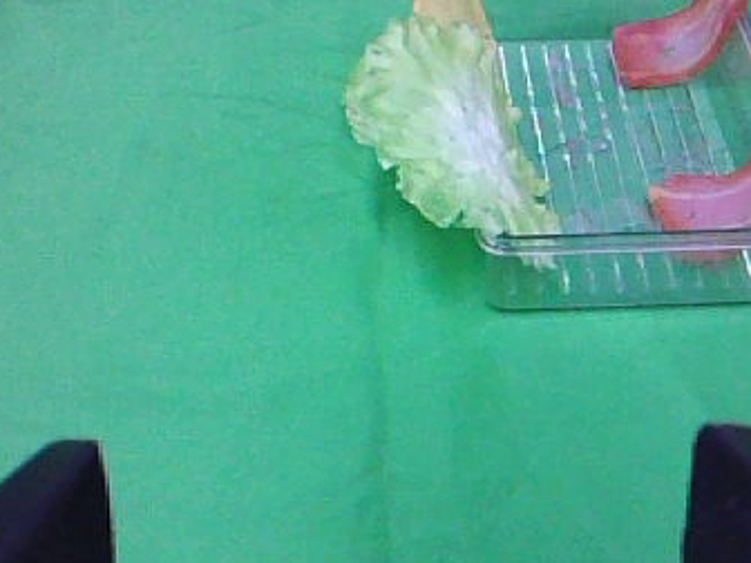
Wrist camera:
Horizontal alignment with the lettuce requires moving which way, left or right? Right
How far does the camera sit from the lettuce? Approximately 44.2 centimetres
